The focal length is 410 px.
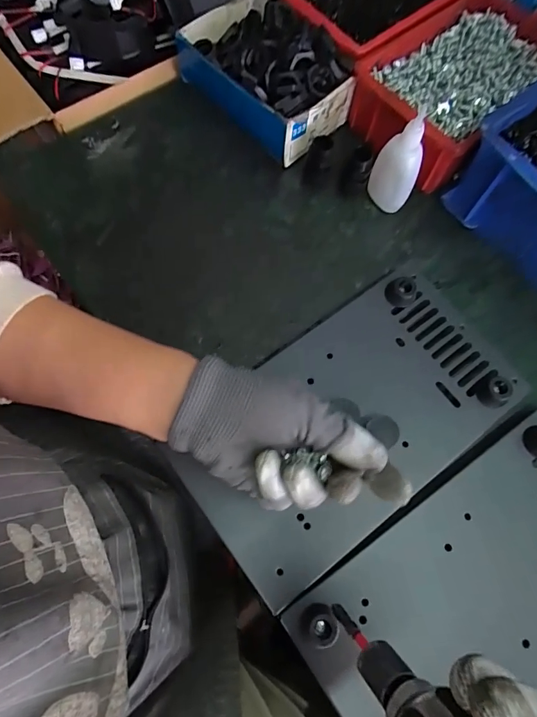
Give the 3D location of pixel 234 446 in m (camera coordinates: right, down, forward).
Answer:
(-0.021, 0.054, 0.241)

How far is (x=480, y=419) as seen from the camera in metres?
0.330

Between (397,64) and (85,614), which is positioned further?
(397,64)

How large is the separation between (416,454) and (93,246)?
0.340m

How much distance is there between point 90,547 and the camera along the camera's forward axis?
0.825ft

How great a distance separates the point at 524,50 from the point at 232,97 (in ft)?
0.978

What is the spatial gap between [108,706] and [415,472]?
0.247 m

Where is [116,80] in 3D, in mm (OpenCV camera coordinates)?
(-160, -289, 444)

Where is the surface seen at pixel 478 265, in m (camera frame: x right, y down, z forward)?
(0.196, -0.085, 0.400)

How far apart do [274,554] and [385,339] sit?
0.635 feet

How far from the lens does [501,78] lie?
43.9 centimetres

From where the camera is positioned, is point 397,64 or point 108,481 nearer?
point 108,481

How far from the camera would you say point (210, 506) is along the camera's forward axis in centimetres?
29.4

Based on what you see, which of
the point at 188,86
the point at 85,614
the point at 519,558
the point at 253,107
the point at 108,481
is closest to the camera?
the point at 85,614

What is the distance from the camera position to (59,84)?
442mm

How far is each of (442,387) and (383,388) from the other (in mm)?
48

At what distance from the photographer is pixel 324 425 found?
0.233 metres

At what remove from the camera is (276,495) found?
0.243 m

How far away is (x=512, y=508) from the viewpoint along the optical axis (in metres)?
0.307

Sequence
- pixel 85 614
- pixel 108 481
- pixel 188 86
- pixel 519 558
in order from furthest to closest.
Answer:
pixel 188 86 > pixel 108 481 > pixel 519 558 > pixel 85 614

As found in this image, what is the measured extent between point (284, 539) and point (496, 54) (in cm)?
51.2

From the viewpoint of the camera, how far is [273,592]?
27.4cm

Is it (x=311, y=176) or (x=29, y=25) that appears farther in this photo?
(x=29, y=25)
